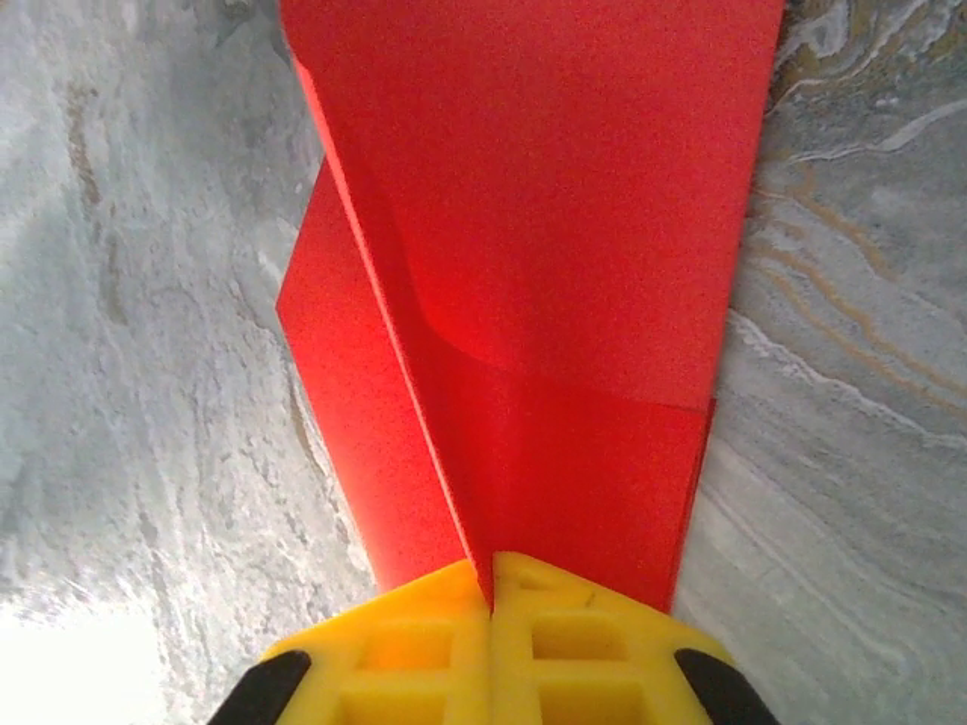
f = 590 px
Q1. How much more forward travel do the fingers need to be level with the paper near [559, 227]? Measure in cm. A rough figure will do.
A1. 3

Q2. For the next grasp on the paper near [559, 227], shift left or shift right?
A2. right

Q3. To point my fingers straight at the paper near [559, 227], up or down in my image?
A3. up

